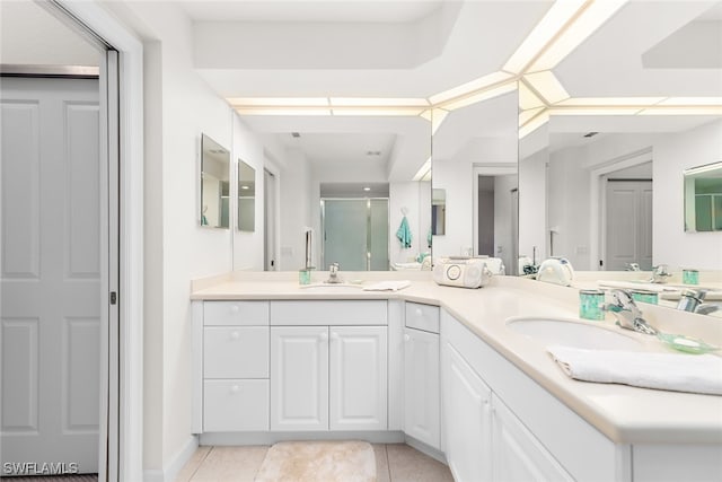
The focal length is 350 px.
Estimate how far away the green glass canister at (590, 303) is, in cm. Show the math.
Endpoints: (592, 289), (592, 320)
Actual span: about 11.5 cm
Span in the image = 320 - 289 = 31 px
Distance = focal length * actual span / span in the image = 350 * 11.5 / 31 = 129.8 cm
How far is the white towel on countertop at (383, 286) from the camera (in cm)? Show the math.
Endpoints: (363, 286), (409, 285)
Actual span: about 28.8 cm
Span in the image = sqrt((409 - 363)^2 + (286 - 285)^2) = 46 px
Distance = focal length * actual span / span in the image = 350 * 28.8 / 46 = 219.1 cm
